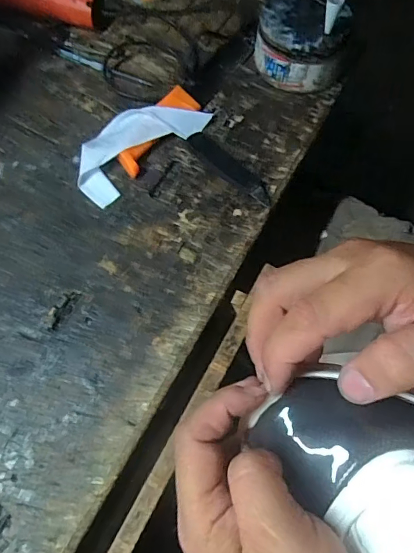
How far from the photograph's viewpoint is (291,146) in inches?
17.95

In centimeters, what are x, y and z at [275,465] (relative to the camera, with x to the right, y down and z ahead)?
(3.0, 8.2, 18.6)

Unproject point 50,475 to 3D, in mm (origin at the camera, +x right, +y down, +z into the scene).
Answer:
(-121, 153, 329)

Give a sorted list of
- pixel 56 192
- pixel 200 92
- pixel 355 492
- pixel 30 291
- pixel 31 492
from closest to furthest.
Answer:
1. pixel 355 492
2. pixel 31 492
3. pixel 30 291
4. pixel 56 192
5. pixel 200 92

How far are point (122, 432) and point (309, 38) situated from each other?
414mm

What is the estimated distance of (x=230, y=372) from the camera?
1.259 feet

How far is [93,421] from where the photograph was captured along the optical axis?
13.60 inches

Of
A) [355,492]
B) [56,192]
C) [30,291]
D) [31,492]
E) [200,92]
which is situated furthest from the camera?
[200,92]

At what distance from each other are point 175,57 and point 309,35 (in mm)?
157

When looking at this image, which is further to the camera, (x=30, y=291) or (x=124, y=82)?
(x=124, y=82)

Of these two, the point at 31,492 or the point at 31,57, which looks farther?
the point at 31,57

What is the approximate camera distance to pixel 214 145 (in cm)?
45.5

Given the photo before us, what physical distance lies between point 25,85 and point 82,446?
0.385 meters

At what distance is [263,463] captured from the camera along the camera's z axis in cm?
18.4

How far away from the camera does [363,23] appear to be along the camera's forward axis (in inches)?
18.28

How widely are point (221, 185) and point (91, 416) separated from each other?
0.249m

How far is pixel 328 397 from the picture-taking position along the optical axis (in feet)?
0.699

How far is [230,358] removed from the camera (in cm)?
38.7

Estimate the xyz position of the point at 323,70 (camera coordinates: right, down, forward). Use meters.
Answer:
(0.124, -0.220, 0.457)

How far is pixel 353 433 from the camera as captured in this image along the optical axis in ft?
0.650

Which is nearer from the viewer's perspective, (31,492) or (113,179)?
(31,492)

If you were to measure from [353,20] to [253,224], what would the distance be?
257 mm

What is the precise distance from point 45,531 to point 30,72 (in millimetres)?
455
